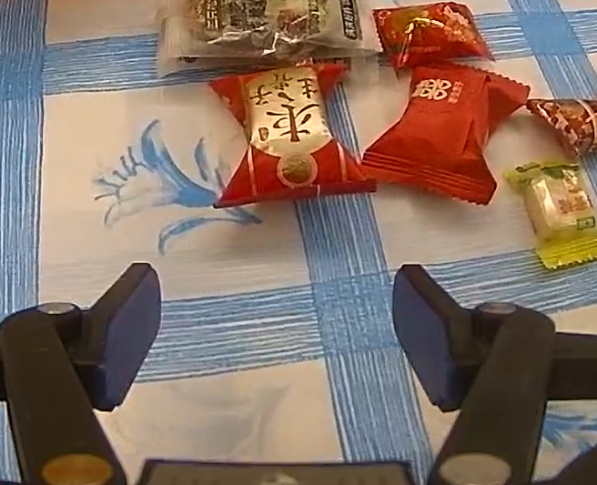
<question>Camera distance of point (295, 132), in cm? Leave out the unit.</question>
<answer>21.7</answer>
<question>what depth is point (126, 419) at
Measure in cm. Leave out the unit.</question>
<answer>20.3</answer>
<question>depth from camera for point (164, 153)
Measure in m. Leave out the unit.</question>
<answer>0.242</answer>
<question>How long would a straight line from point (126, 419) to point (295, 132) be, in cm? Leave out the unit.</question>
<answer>10.6</answer>
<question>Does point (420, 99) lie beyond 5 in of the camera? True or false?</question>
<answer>True</answer>
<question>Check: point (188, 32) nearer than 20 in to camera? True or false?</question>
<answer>True</answer>
